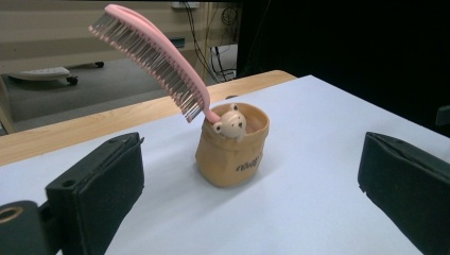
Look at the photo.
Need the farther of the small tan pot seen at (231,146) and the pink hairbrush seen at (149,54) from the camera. The farther one is the small tan pot.
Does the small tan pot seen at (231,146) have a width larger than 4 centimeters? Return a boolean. true
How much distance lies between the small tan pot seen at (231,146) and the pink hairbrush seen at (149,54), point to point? roughly 119 millimeters
